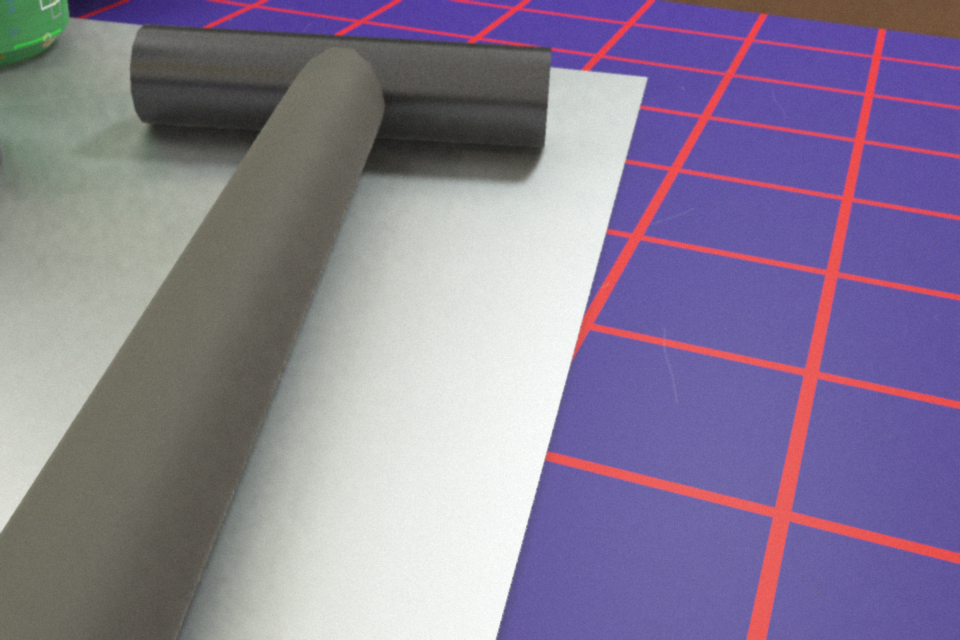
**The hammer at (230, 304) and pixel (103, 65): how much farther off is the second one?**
about 176 mm

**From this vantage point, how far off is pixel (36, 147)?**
about 297 mm

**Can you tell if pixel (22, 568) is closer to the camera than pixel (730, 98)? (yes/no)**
yes

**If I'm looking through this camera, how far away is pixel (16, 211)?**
about 263 mm

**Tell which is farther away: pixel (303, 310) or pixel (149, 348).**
pixel (303, 310)

